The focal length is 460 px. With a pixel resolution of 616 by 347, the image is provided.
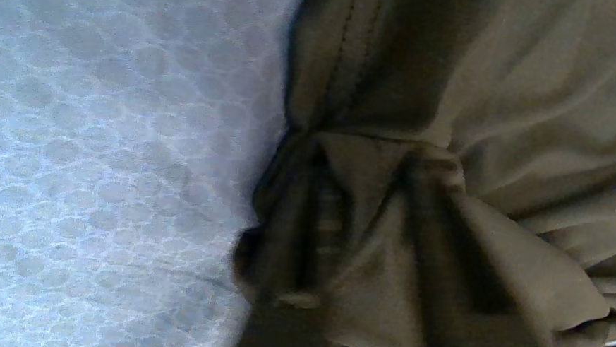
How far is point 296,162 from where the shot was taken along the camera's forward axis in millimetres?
119

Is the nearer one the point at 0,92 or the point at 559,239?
the point at 0,92

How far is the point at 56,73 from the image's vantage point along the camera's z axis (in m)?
0.093

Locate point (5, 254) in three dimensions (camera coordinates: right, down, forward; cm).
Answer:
(-7.4, 2.0, 11.5)

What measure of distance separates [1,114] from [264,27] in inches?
2.21

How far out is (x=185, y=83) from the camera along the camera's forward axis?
0.103 m

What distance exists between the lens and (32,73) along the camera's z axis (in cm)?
9.2

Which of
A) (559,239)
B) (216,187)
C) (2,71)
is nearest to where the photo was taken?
(2,71)

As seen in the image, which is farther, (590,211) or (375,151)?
(590,211)

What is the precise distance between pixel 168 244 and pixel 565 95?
12.5 centimetres

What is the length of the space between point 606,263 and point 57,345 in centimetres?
23.4

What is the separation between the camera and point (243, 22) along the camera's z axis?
100mm

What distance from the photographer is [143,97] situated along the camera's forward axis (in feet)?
0.334

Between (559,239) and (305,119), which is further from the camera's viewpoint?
(559,239)

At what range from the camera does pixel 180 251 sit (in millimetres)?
133

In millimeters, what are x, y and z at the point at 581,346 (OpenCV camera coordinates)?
(156, 98, 249)

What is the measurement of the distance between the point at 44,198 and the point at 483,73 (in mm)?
114

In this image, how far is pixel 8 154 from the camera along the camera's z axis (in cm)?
10.0

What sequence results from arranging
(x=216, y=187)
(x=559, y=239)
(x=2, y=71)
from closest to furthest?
(x=2, y=71) < (x=216, y=187) < (x=559, y=239)

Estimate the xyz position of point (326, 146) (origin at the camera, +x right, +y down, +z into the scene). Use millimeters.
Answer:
(5, -7, 113)

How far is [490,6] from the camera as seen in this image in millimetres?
102

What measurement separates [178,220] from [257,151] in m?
0.029
